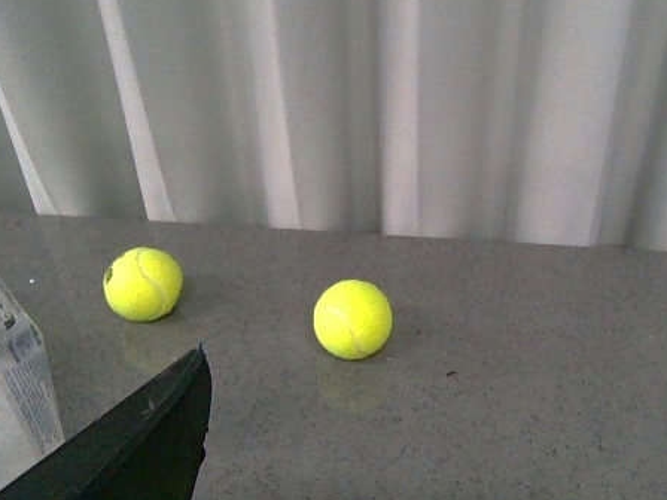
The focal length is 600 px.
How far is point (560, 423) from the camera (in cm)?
45.9
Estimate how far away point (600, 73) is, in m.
0.590
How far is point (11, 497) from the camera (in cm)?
6.6
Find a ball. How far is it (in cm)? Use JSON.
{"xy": [350, 313], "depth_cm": 49.6}
